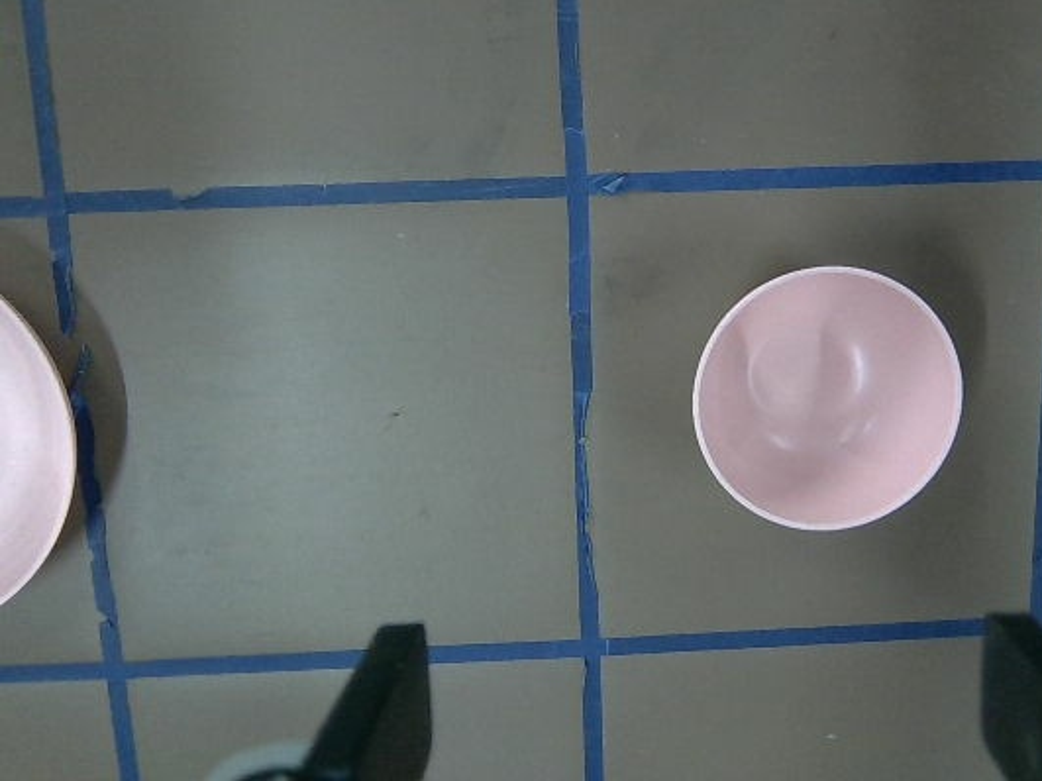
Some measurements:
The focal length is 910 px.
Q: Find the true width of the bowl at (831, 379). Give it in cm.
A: 11.8 centimetres
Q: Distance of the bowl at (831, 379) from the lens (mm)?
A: 449 millimetres
